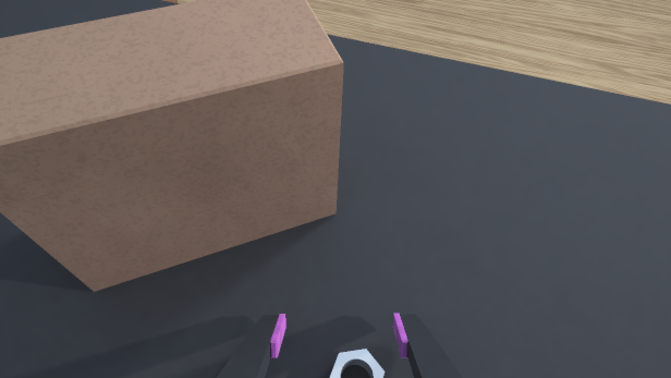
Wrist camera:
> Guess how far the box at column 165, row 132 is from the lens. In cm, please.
11.4
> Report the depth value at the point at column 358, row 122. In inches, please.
8.4
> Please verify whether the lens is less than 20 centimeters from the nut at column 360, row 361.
yes
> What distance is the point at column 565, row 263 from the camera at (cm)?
17.5
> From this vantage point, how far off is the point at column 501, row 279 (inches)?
6.7
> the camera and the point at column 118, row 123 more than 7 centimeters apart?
yes
